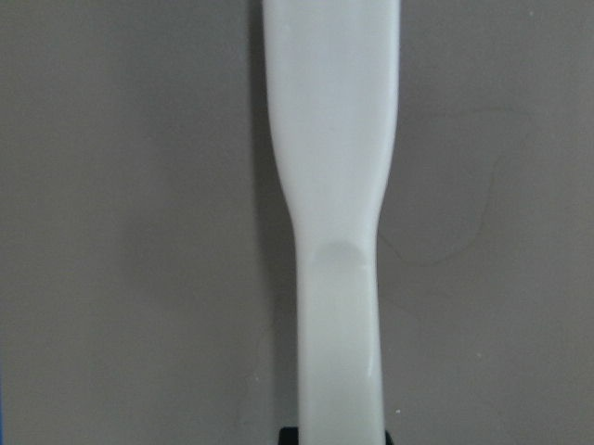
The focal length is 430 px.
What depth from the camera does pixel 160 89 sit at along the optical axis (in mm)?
193

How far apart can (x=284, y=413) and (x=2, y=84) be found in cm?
20.1

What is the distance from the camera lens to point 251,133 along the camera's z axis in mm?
197

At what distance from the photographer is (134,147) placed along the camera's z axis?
0.196m

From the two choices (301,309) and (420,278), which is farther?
(420,278)

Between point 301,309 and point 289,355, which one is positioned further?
point 289,355

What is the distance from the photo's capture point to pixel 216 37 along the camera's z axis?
191mm

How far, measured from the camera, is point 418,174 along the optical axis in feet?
0.657

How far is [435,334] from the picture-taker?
0.685ft

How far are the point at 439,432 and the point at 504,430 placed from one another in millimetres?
33

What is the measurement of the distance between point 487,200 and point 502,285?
1.65 inches

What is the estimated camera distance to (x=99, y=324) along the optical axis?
0.671 ft

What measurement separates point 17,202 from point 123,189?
50 millimetres

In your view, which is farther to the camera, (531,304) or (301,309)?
(531,304)

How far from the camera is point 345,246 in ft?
0.500

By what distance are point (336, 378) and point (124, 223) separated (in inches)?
4.70

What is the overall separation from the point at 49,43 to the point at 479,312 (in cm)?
23.4

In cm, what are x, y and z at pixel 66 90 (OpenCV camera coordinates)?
(-10.4, -5.9, 19.2)

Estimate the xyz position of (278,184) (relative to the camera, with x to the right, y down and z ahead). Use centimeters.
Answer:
(-0.9, -1.7, 19.9)

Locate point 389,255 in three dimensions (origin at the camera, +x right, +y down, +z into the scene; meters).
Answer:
(0.043, 0.016, 0.204)

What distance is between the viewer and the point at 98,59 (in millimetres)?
191
